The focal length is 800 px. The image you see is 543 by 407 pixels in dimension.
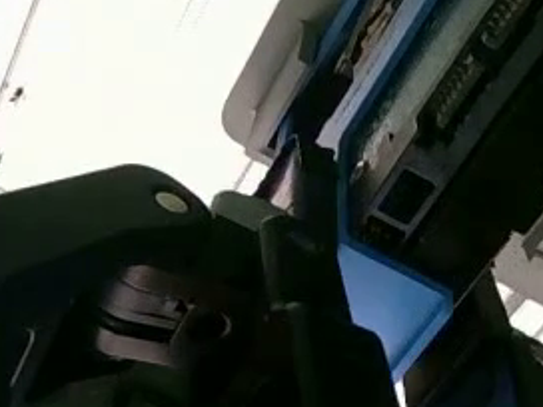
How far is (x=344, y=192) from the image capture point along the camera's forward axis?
130 millimetres

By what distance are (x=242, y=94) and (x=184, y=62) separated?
2.3 cm

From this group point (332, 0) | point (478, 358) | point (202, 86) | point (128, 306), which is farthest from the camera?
point (202, 86)

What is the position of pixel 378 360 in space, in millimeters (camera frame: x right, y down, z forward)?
(13, 18, 91)

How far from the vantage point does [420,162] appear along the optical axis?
0.112 m

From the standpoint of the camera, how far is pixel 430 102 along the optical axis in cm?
11.4

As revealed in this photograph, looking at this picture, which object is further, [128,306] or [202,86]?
[202,86]

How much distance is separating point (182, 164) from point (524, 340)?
18.4cm

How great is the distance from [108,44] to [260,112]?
5.5 centimetres

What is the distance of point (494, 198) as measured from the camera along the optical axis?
11.2cm

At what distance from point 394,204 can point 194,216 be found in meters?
0.029

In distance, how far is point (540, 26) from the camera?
10.5 centimetres

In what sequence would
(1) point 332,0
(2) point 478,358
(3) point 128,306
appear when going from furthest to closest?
(1) point 332,0 → (2) point 478,358 → (3) point 128,306

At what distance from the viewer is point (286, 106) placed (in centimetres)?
25.1

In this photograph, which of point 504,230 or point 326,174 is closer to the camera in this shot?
point 504,230

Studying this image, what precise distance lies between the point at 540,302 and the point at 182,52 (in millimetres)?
159

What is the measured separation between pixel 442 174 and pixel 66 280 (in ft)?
0.176

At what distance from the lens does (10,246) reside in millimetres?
86

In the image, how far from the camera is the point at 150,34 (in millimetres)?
269

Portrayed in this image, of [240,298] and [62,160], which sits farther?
[62,160]

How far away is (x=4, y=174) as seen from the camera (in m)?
0.300

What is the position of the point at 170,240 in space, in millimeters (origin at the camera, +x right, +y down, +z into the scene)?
(-13, 5, 103)

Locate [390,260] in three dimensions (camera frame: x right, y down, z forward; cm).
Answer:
(1.8, 0.8, 11.6)
